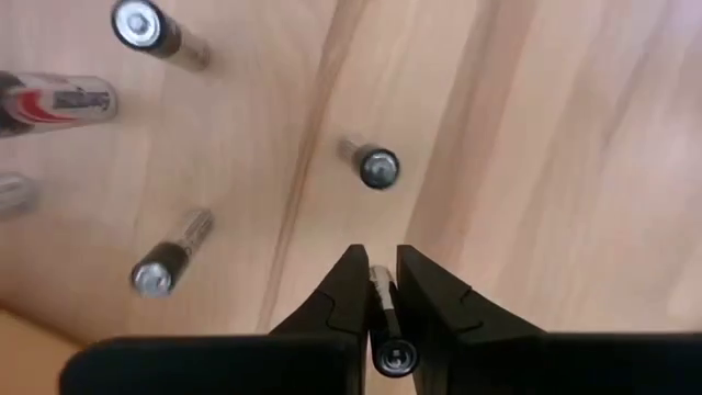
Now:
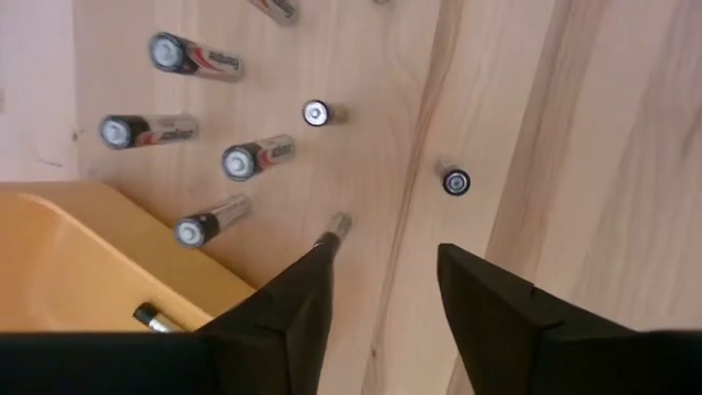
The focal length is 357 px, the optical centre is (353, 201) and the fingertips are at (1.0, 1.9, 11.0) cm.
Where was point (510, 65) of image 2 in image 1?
[441, 18]
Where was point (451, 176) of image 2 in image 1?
[372, 159]
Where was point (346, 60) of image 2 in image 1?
out of view
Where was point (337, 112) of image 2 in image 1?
[188, 43]
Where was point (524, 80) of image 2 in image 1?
[456, 42]
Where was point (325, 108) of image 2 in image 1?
[158, 17]
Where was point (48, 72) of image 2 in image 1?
out of view
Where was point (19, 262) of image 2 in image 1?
out of view
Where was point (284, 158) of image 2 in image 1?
[93, 114]
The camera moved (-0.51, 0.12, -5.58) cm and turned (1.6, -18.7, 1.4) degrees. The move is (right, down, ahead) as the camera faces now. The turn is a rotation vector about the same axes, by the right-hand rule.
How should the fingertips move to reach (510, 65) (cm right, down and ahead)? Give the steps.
Same point in image 1: (441, 18)
Lens distortion: small
Corrected for the turn = (441, 18) rotated by (-1.6, 18.7, -1.4) degrees = (573, 1)
Shift in y = 1 - 65 = -64 px
Pixels from centre = 1 - 201 = -200 px
Depth = (focal length * move down - pixels from centre * move ahead) / shift = (357 * 0.12 - (-200) * (-5.58)) / (-64) = (42.84 - 1116) / (-64) = -1073.16 / (-64) = 16.8 cm
Right of the camera = (x - centre x) * depth / focal length = (510 - 353) * 16.8 / 357 = 7.4 cm
Down from the camera = (y - centre y) * depth / focal length = (65 - 201) * 16.8 / 357 = -6.4 cm
From the fingertips = (right, down, depth) - fingertips = (7.4, -6.4, 16.8) - (1.0, 1.9, 11.0) = (6.4, -8.3, 5.8) cm
Would closing now pinch that exact spot? no
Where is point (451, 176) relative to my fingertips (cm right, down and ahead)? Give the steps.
Same point in image 1: (372, 159)
Lens distortion: small
Corrected for the turn = (372, 159) rotated by (-1.6, 18.7, -1.4) degrees = (494, 164)
Shift in x = 494 - 451 = 43 px
Pixels from centre = 494 - 353 = 141 px
Depth = (focal length * move right - pixels from centre * move ahead) / shift = (357 * (-0.51) - 141 * (-5.58)) / 43 = (-182.07 - (-786.78)) / 43 = 604.71 / 43 = 14.1 cm
Right of the camera = (x - centre x) * depth / focal length = (451 - 353) * 14.1 / 357 = 3.9 cm
Down from the camera = (y - centre y) * depth / focal length = (176 - 201) * 14.1 / 357 = -1.0 cm
From the fingertips = (right, down, depth) - fingertips = (3.9, -1.0, 14.1) - (1.0, 1.9, 11.0) = (2.9, -2.9, 3.1) cm
Would closing now pinch that exact spot? no
